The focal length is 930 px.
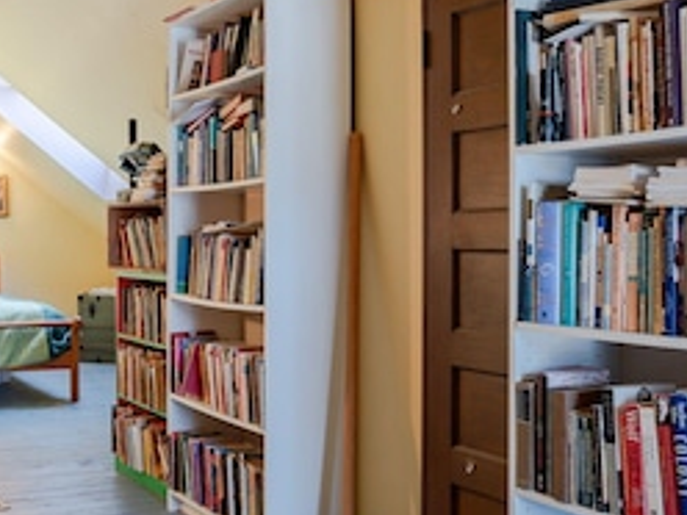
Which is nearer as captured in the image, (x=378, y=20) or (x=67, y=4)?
(x=378, y=20)

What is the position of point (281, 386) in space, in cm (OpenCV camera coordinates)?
(-22, 44, 321)

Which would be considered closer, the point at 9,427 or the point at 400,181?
the point at 400,181

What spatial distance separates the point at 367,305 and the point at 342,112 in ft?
2.23

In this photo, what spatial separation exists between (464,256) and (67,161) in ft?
17.3

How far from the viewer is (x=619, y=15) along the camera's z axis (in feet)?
6.88

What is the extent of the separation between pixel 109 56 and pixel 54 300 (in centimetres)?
430

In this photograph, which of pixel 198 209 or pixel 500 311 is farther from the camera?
pixel 198 209

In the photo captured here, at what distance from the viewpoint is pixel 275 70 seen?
3.16m

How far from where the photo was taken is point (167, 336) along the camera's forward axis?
3911 mm

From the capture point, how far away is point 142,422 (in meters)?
4.20

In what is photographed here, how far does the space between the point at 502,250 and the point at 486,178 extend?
215 millimetres

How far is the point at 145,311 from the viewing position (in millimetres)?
4293

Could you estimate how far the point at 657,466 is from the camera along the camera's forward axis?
1993mm

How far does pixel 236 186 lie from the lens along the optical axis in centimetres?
337

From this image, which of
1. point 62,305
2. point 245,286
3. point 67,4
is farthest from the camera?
point 62,305

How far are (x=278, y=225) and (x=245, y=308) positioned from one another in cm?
36

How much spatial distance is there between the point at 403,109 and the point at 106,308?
211 inches

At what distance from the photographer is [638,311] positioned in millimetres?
2034

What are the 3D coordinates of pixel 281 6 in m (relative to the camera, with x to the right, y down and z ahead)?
(-0.22, -0.85, 3.18)

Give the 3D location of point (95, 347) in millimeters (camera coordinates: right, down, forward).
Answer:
(-2184, 793, 7978)

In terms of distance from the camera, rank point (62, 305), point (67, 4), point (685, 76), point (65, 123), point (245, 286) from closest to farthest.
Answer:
1. point (685, 76)
2. point (245, 286)
3. point (67, 4)
4. point (65, 123)
5. point (62, 305)

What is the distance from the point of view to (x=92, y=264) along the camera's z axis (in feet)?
28.5
